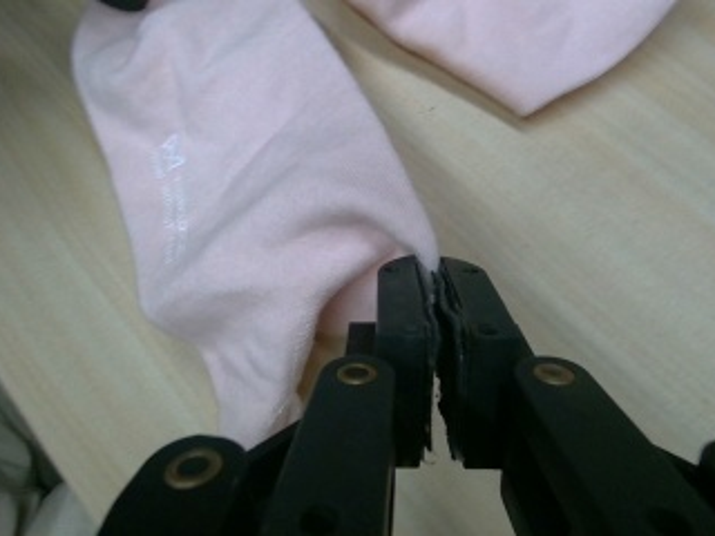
From the viewpoint of this photo, the point at column 280, row 271 is four inches away.
The camera is separated from the point at column 331, row 211 by four inches.
Out of the point at column 494, row 211 and the point at column 25, row 302, closest to the camera is the point at column 494, row 211.
The depth of the point at column 459, row 146 is six inches.
The point at column 530, row 231 has a depth from the camera of six inches.
The distance between the camera and the point at column 615, row 112 comes out to six inches.
A string stretched from the point at column 459, row 146 to the point at column 494, row 211 would measure one inch.
